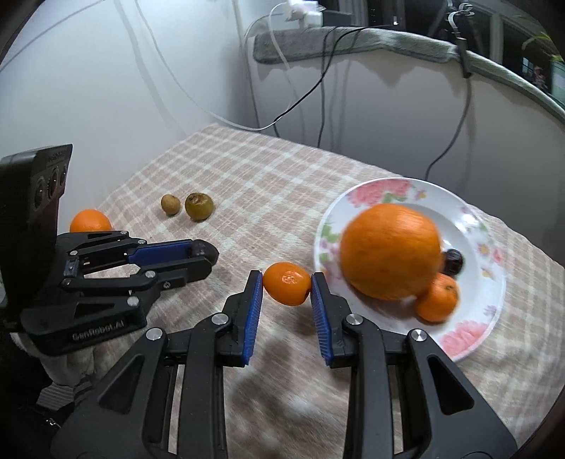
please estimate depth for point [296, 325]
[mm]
155 millimetres.
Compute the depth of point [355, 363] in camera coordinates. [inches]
2.4 inches.
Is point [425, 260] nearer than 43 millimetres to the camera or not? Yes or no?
No.
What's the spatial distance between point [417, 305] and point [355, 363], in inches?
4.0 inches.
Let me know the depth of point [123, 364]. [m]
0.045 metres.
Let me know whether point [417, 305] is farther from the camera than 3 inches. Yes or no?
Yes.
